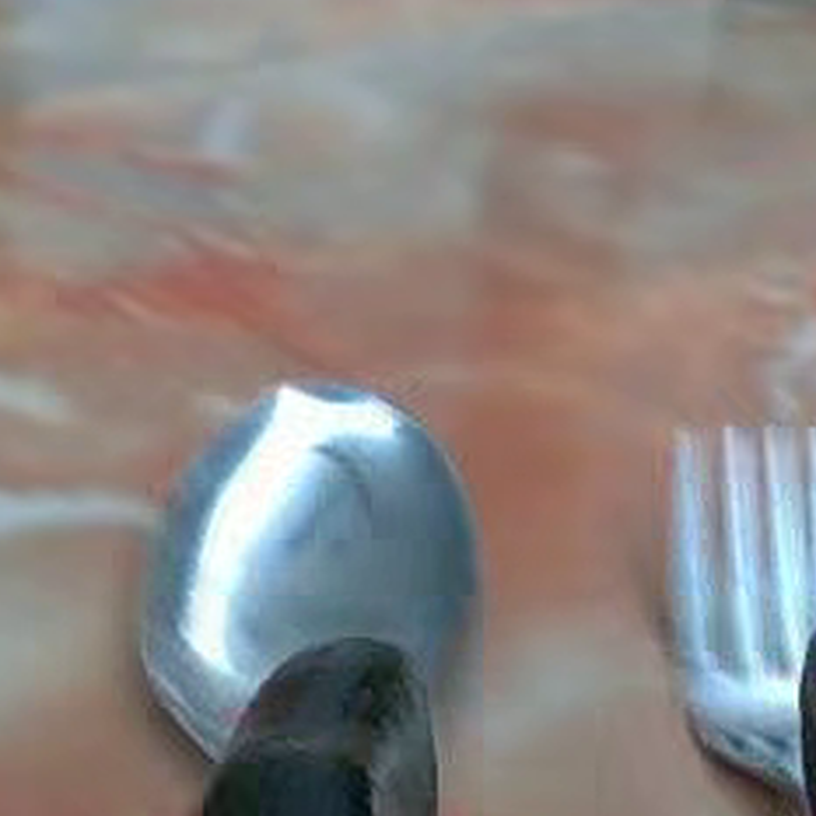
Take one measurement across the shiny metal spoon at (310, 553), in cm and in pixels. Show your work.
Physical span ≈ 4.1 cm
Opposite edges: (146, 601), (466, 509)
Span in pixels = √((466 - 146)² + (601 - 509)²) = 333 px
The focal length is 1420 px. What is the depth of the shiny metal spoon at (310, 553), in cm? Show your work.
Depth = focal length × physical span / span in pixels = 1420 × 4.1 / 333 = 17.5 cm
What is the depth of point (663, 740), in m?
0.17
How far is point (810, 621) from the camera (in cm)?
18.5
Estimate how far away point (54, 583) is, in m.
0.19
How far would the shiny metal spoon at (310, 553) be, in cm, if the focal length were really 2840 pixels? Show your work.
Depth = focal length × physical span / span in pixels = 2840 × 4.1 / 333 = 35.0 cm
